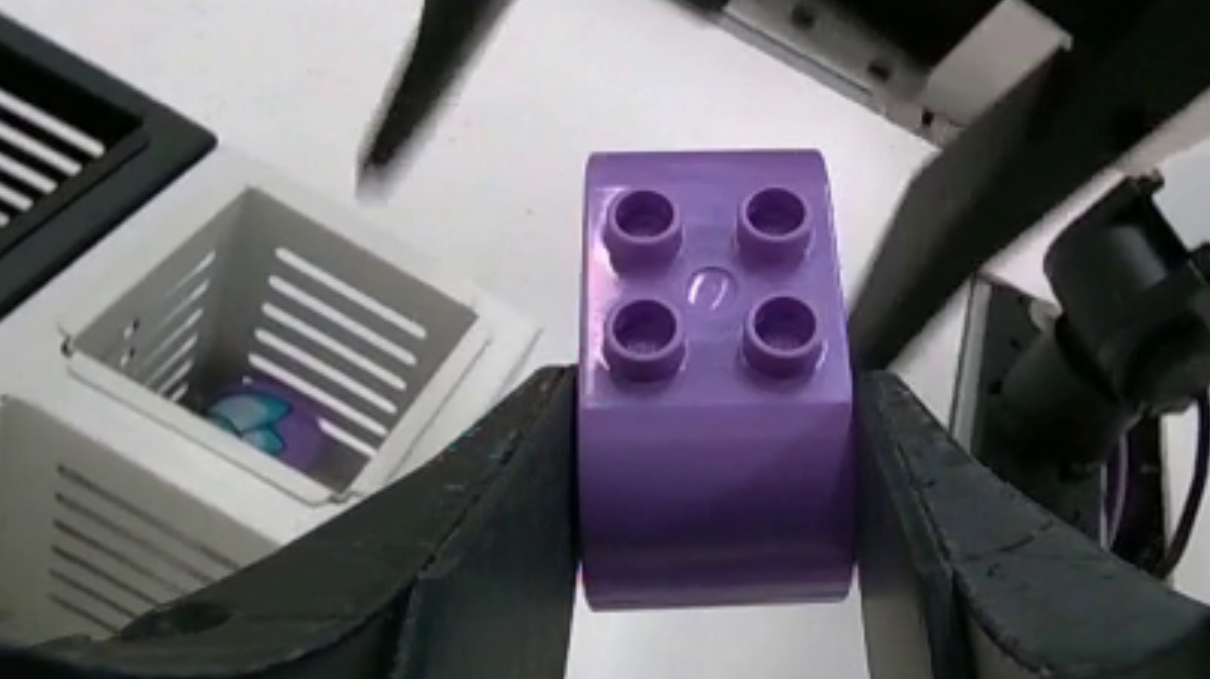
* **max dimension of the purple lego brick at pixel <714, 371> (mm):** 57
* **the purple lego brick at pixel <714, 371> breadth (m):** 0.031
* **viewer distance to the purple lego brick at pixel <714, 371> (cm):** 13.5
